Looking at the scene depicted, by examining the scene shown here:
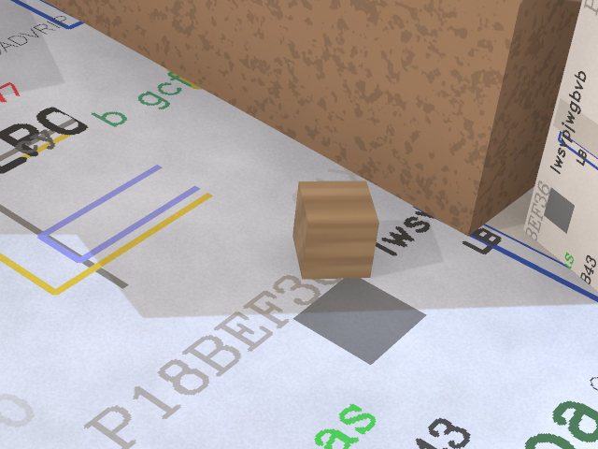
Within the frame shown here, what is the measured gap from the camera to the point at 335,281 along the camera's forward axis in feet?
1.138

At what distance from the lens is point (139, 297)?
33.4 centimetres

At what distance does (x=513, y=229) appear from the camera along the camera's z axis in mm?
374

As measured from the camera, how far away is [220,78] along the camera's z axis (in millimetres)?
414

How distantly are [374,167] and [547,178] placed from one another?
0.183ft

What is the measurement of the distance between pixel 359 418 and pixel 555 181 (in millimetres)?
99

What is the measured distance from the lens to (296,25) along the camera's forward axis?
380 mm

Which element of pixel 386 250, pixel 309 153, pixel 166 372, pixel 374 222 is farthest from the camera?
pixel 309 153

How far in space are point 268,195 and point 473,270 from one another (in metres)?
0.067

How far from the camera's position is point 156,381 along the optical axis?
309mm

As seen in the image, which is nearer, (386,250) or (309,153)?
(386,250)

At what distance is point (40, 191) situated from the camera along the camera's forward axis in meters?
0.368

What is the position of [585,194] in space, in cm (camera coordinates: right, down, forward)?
(8.1, -0.9, 34.6)

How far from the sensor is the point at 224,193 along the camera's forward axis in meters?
0.376

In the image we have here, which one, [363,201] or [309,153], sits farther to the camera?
[309,153]

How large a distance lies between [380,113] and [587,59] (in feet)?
0.224

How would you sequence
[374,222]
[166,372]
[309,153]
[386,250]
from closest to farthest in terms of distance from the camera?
[166,372] → [374,222] → [386,250] → [309,153]

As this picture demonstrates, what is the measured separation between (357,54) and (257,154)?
0.163 ft

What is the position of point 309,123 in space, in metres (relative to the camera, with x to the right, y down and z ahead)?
(0.003, -0.033, 0.394)

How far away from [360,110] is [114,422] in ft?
0.433

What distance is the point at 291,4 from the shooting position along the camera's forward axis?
14.85 inches

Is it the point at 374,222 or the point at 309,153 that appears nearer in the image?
the point at 374,222

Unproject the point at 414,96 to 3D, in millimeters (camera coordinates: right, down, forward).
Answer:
(34, -38, 360)
